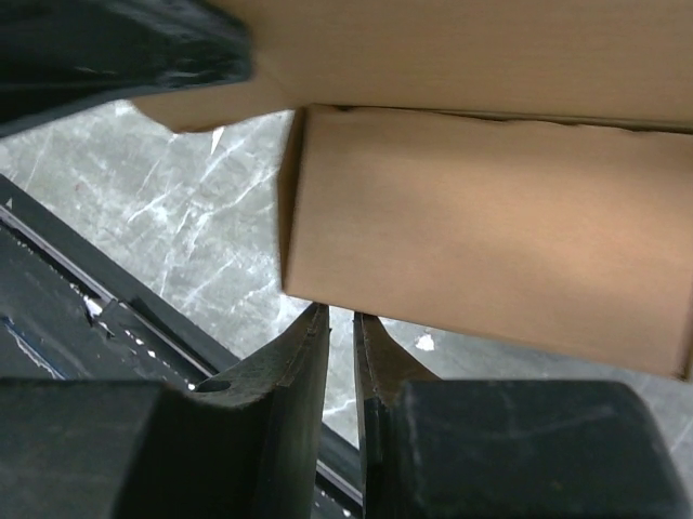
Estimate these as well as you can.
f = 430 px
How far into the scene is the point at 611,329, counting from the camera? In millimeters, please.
105 mm
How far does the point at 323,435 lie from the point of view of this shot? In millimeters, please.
246 mm
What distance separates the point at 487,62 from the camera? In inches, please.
3 in
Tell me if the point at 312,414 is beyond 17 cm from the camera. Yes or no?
No
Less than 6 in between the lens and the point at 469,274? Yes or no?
Yes
